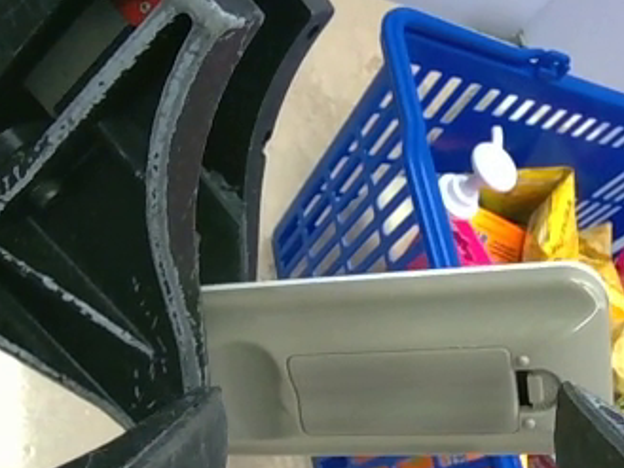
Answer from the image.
Query: Report the depth value at the back cover located at x=401, y=389.
Result: Maybe 17.6 centimeters.
Query: Report the depth value at the surface at x=165, y=146.
Result: Maybe 15.0 centimeters.
Query: Report the depth value at the surface at x=566, y=144.
Result: Maybe 54.0 centimeters.
Query: Report the depth value at the surface at x=401, y=290.
Result: Maybe 17.7 centimeters.
Query: Report the depth value at the surface at x=325, y=324.
Result: Maybe 18.1 centimeters.
Query: Report the depth value at the surface at x=482, y=285.
Result: Maybe 17.0 centimeters.
